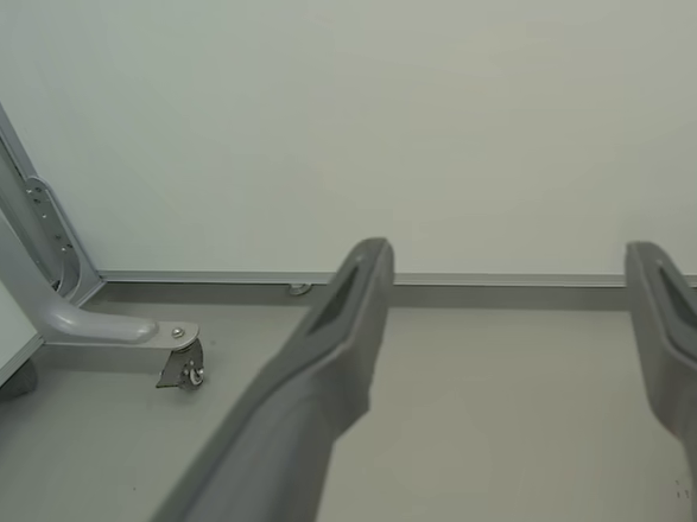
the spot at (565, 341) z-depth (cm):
69.9
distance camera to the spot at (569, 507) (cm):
53.9
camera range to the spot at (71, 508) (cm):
70.3
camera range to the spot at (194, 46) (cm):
66.0
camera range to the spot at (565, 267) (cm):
68.7
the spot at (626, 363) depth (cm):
65.0
